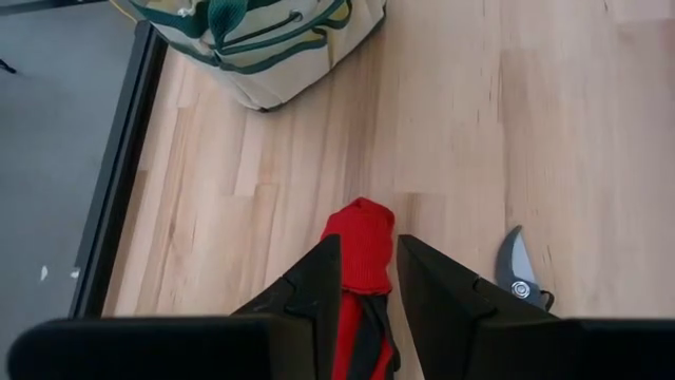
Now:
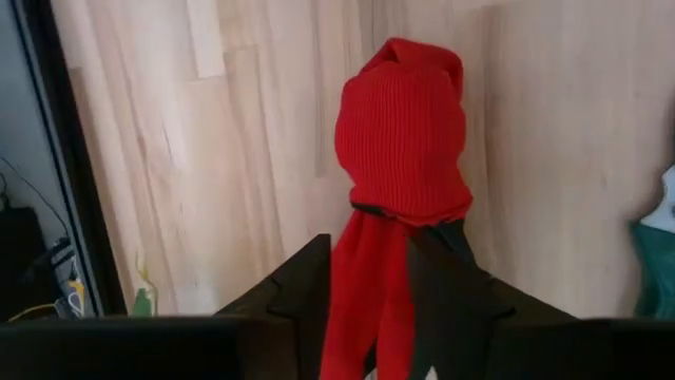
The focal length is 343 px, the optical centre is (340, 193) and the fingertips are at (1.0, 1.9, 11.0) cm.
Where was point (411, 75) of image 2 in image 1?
[367, 216]
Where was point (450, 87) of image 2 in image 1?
[387, 227]
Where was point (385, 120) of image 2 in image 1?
[352, 236]
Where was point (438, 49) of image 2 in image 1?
[383, 207]
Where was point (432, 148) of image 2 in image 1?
[373, 253]
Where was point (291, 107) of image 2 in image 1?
[291, 224]
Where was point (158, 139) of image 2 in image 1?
[187, 228]
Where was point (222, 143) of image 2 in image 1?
[236, 238]
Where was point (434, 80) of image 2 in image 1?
[379, 221]
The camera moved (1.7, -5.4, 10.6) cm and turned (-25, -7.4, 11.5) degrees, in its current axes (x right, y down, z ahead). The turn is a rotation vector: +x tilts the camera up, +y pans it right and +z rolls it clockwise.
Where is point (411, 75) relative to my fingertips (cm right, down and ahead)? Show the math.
Same point in image 1: (367, 216)
Lens distortion: small, but the shift is too small to rely on once the turn is undone
Depth by eye ≈ 12.7 cm
Right of the camera = (x − centre x) × depth / focal length = (411 − 340) × 12.7 / 343 = 2.6 cm
Down from the camera = (y − centre y) × depth / focal length = (75 − 193) × 12.7 / 343 = -4.4 cm
Offset = (right, down, depth) − fingertips = (2.6, -4.4, 12.7) − (1.0, 1.9, 11.0) = (1.6, -6.3, 1.7) cm
Between the fingers? no
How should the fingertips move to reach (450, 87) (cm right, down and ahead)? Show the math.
Same point in image 1: (387, 227)
Lens distortion: small
With the camera's turn undone = (387, 227) rotated by (25, 7.4, -11.5) degrees = (428, 56)
Parallax in y = 56 − 87 = -31 px
Pixels from centre = 56 − 193 = -137 px
Depth = (focal length × move down − pixels from centre × move ahead) / parallax = (343 × (-5.4) − (-137) × 10.6) / (-31) = (-1852.2 − (-1452.2)) / (-31) = -400 / (-31) = 12.9 cm
Right of the camera = (x − centre x) × depth / focal length = (450 − 340) × 12.9 / 343 = 4.1 cm
Down from the camera = (y − centre y) × depth / focal length = (87 − 193) × 12.9 / 343 = -4.0 cm
Offset = (right, down, depth) − fingertips = (4.1, -4.0, 12.9) − (1.0, 1.9, 11.0) = (3.1, -5.9, 1.9) cm
Between the fingers? no
